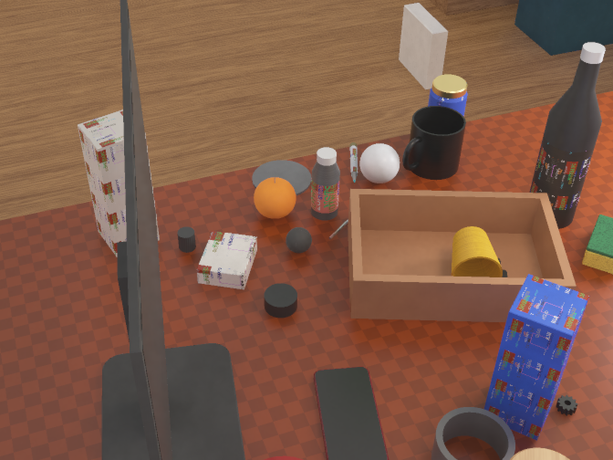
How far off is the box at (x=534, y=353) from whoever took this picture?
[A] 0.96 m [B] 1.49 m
A
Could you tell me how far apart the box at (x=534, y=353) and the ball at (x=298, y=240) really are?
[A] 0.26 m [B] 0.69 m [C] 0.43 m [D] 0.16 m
C
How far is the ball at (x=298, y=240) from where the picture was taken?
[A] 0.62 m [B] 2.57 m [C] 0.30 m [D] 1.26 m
D
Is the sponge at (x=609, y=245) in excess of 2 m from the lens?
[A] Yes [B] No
B
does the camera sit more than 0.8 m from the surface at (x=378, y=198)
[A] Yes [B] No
A
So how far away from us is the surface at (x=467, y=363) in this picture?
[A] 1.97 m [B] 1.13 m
B
